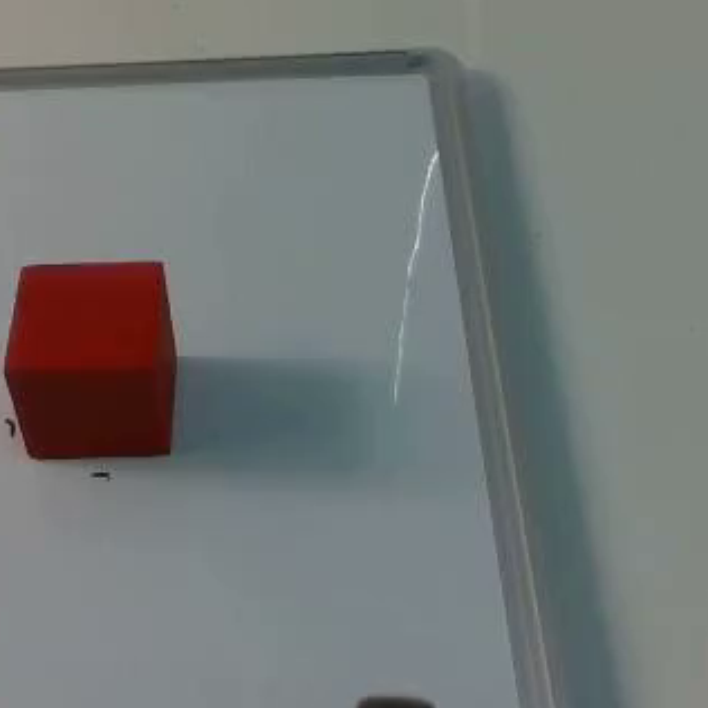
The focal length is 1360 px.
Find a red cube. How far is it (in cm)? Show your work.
Pixel: (90, 368)
Endpoints: (87, 266), (93, 456)
Size in pixels = √((93 - 87)² + (456 - 266)²) = 190 px
Real size ≈ 6.5 cm
Distance from the camera = focal length · real size / size in pixels = 1360 · 6.5 / 190 = 46.5 cm
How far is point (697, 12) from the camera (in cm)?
65.9
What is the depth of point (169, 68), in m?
0.630
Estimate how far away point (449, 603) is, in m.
0.438
